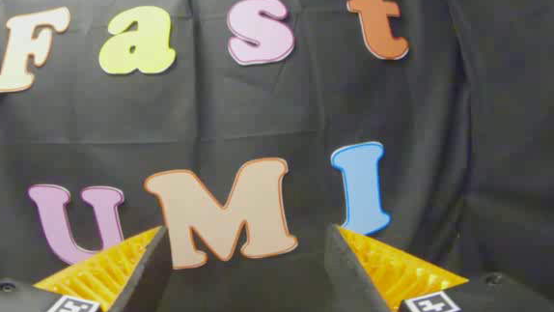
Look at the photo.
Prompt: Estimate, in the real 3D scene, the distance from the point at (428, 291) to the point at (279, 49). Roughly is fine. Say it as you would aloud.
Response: Eight hundred thirty-nine millimetres.

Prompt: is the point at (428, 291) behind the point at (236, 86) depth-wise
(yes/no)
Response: No.

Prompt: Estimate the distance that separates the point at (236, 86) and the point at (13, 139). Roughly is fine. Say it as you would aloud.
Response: Six hundred seventy-two millimetres.

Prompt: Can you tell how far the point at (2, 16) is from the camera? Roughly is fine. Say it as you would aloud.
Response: Six hundred thirty-six millimetres.

